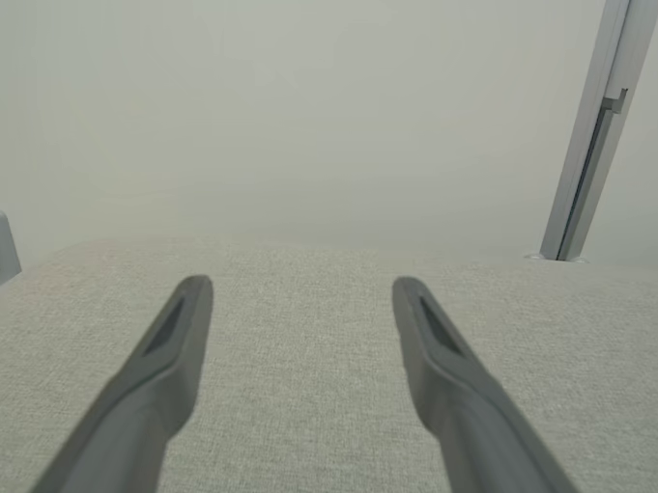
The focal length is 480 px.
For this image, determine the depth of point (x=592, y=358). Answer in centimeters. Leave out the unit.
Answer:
32.2
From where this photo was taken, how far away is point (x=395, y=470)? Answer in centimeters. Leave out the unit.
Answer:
24.0
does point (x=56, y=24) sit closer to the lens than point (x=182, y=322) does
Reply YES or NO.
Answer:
NO
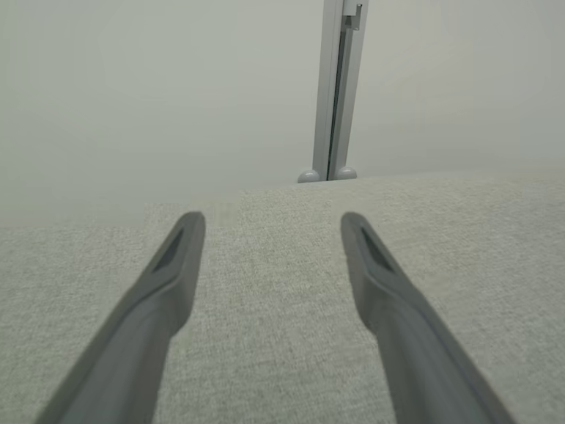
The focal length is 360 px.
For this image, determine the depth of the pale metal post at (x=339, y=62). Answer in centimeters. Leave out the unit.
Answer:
56.9
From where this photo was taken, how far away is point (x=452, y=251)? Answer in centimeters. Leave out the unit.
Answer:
22.0
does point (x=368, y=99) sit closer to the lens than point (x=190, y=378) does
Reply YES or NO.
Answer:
NO
